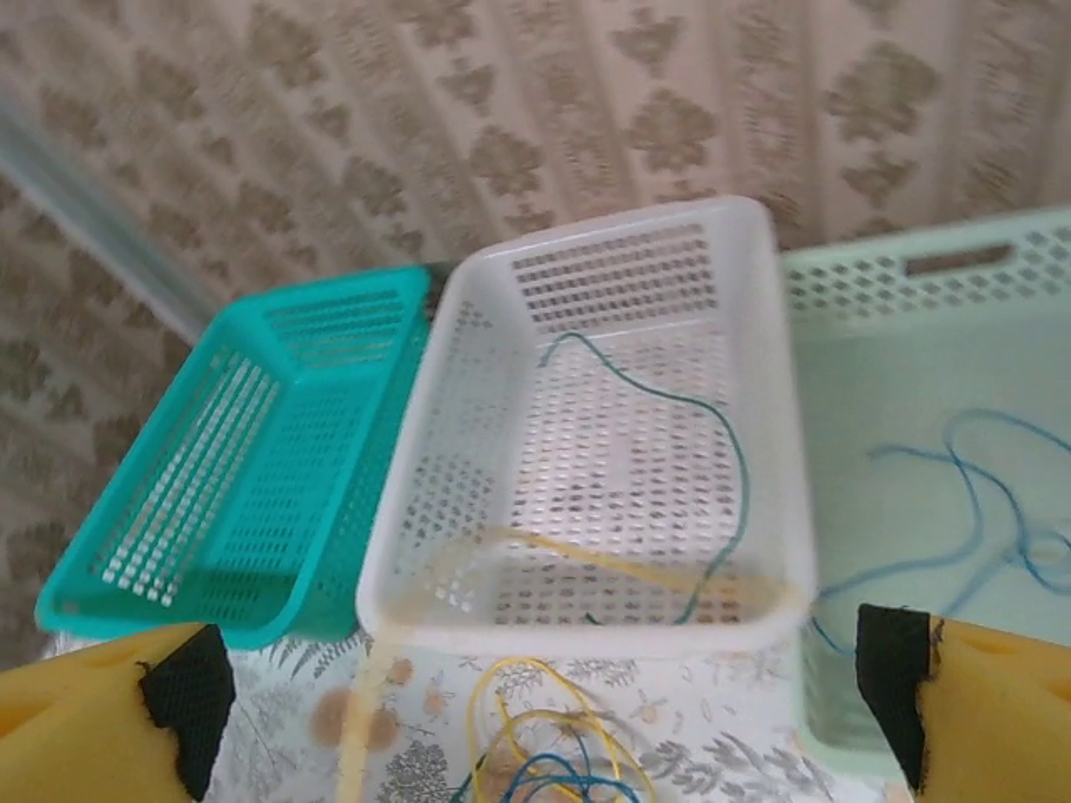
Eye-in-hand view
Would the teal basket near column 236, row 511 be on the right or left hand side of a person facing the camera head-on?
=> Right.
Suppose a robot drags the pale green basket near column 921, row 327 a little to the right. Relative to the image, is that away from the centre or toward the centre?
=> Away from the centre.
If the camera pans right, does the teal basket near column 236, row 511 leave the frame earlier or later than whatever is at the centre right now?
=> Earlier.
